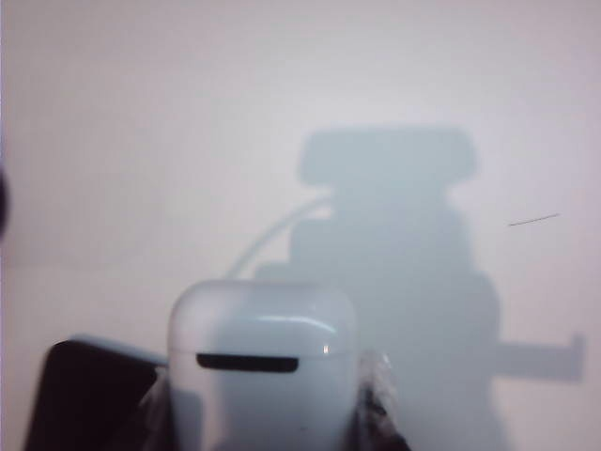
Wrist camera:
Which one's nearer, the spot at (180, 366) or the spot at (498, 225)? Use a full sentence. In this photo, of the spot at (180, 366) and the spot at (498, 225), the one closer to the camera is the spot at (180, 366).
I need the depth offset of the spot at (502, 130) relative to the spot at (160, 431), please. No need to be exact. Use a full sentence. The spot at (502, 130) is farther from the camera than the spot at (160, 431) by 12 cm.
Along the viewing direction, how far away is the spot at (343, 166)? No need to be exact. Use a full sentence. From the viewpoint of this photo, the spot at (343, 166) is 22 cm away.
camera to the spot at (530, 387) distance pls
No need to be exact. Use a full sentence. The distance from the camera to the spot at (530, 387) is 19 cm.
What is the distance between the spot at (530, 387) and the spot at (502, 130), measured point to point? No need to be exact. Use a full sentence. distance from the spot at (530, 387) to the spot at (502, 130) is roughly 12 cm
